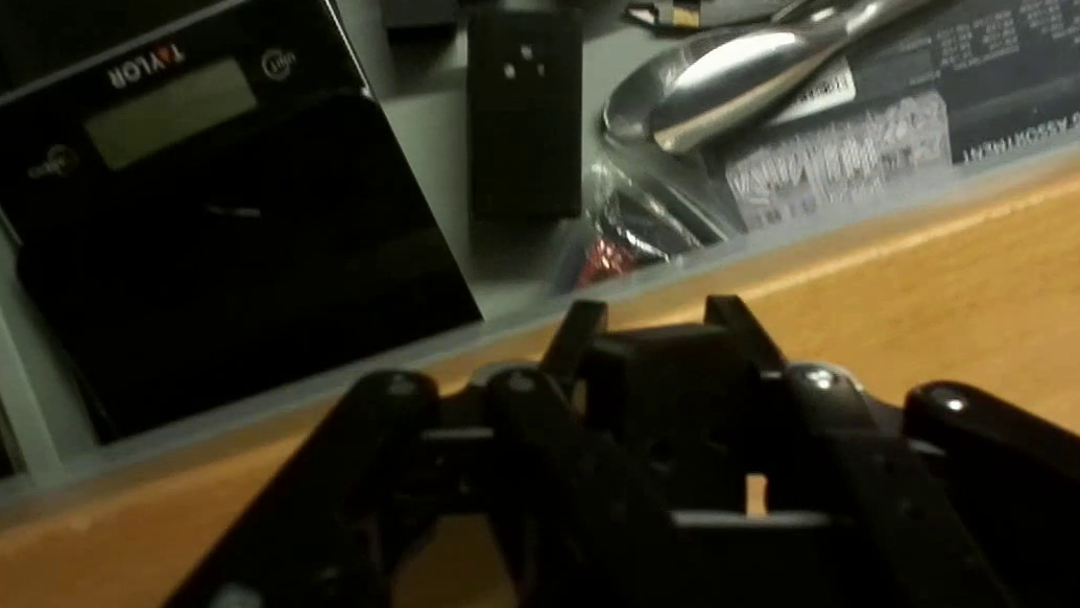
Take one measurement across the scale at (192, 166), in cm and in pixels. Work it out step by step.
Real size: about 14.6 cm
Edge pixels: (32, 298), (395, 141)
Size in pixels = sqrt((395 - 32)^2 + (298 - 141)^2) = 395 px
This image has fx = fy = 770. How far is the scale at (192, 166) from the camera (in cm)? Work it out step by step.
Depth = focal length * real size / size in pixels = 770 * 14.6 / 395 = 28.5 cm
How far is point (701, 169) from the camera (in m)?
0.33
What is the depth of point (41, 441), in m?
0.28
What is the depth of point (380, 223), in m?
0.31
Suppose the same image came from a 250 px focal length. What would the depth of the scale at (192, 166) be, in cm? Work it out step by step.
Depth = focal length * real size / size in pixels = 250 * 14.6 / 395 = 9.2 cm
